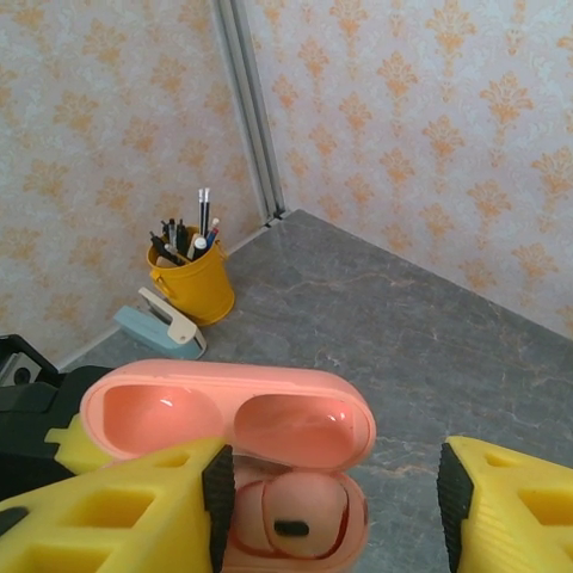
Find the left/right offset of the small coral-pink rounded case at column 299, row 418 relative to the tips of the gripper. (Unit: cm) Tell me briefly.
Answer:
That's 0.8 centimetres to the left.
how much do we translate the arm in the plane perpendicular to the gripper's axis to target the pink earbud at column 288, row 516
(Unit: cm) Tell me briefly.
Answer:
Shift 1.0 centimetres to the left and 1.1 centimetres down.
Quick check: fingertips to the small coral-pink rounded case at column 299, row 418, along the approach axis, how far? (Unit: cm) Tell me briefly.
Answer:
Roughly 0.9 centimetres.
